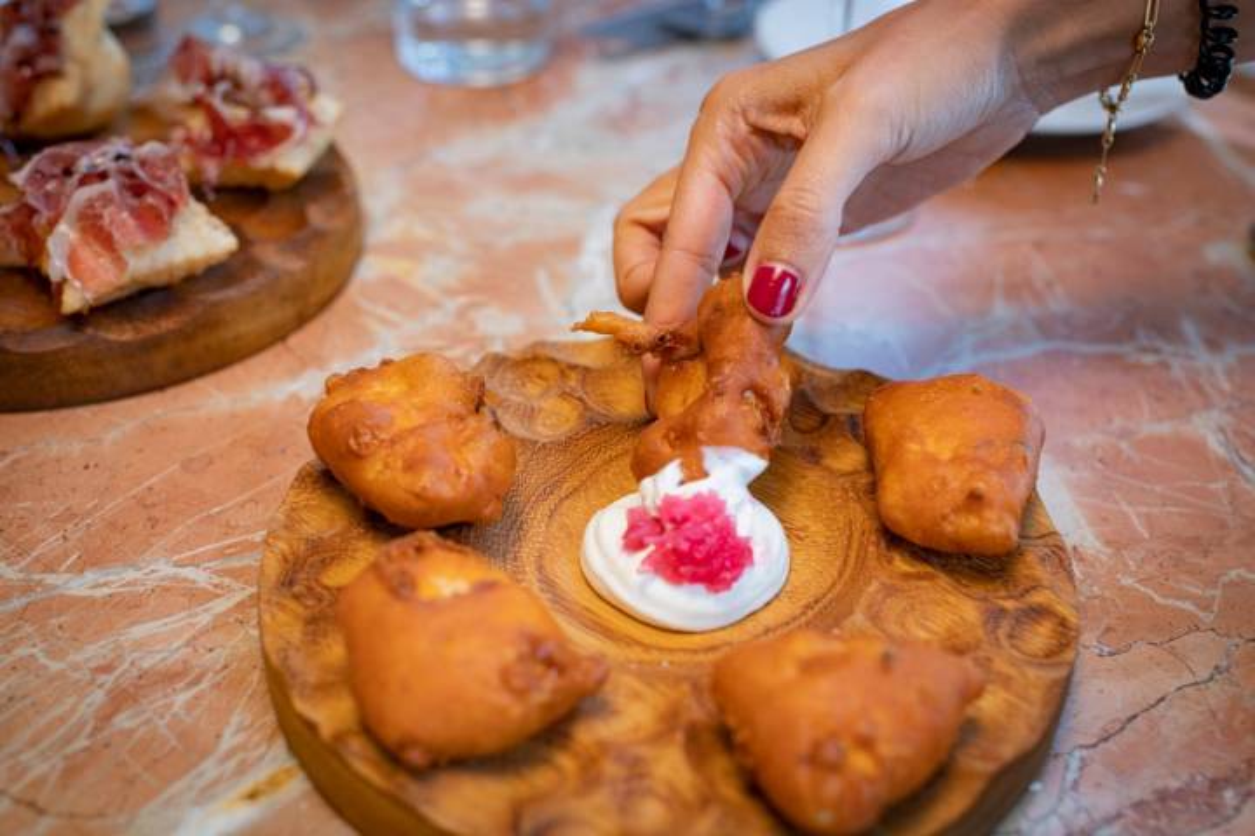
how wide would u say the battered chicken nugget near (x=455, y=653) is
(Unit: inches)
2.3
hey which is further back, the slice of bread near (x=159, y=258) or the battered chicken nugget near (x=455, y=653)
slice of bread
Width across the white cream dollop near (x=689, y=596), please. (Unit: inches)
1.9
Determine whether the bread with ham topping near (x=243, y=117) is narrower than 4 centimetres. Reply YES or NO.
NO
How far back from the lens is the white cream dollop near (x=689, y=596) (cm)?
43.5
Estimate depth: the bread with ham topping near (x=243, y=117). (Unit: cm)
60.3
